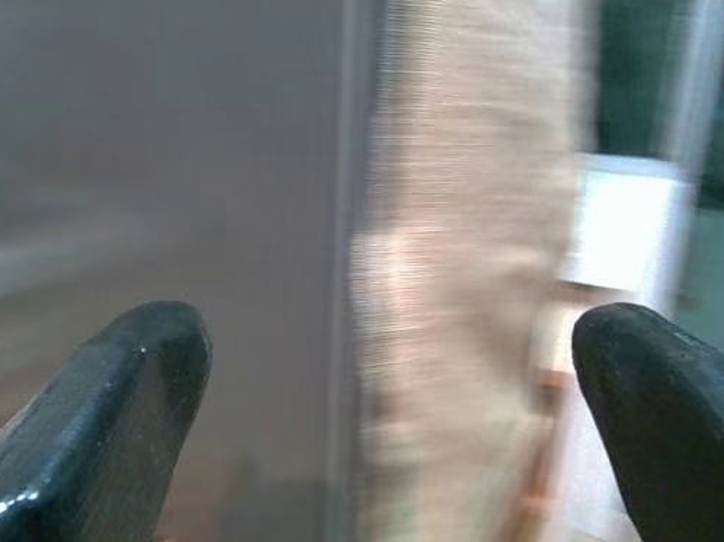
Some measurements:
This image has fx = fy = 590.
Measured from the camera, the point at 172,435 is 8.5 centimetres away.
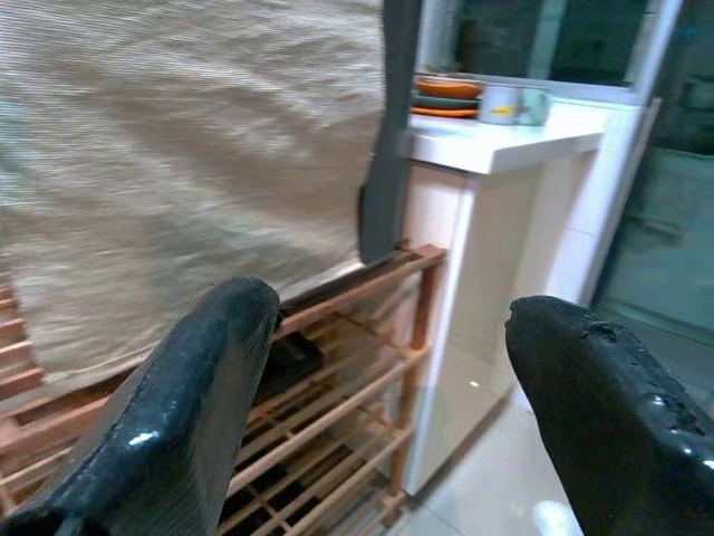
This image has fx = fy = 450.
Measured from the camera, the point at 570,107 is 98.1 centimetres away.
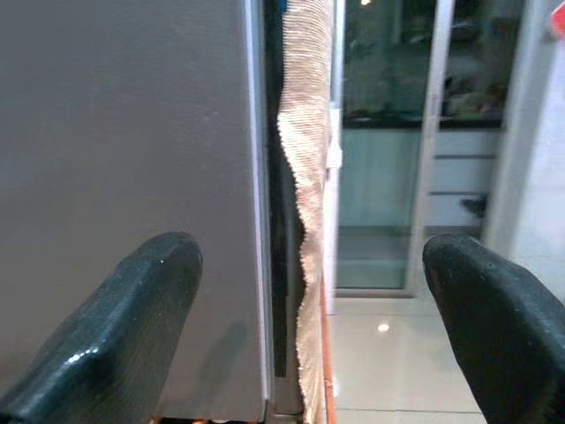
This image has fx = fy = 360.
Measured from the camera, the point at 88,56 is 21.2 centimetres away.
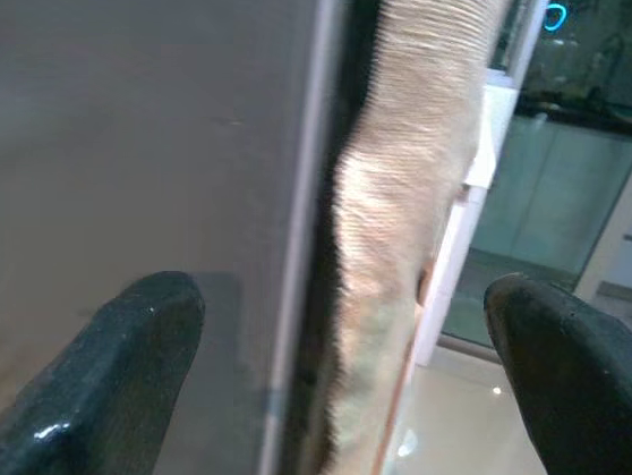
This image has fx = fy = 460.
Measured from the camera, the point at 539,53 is 112.2 centimetres away.
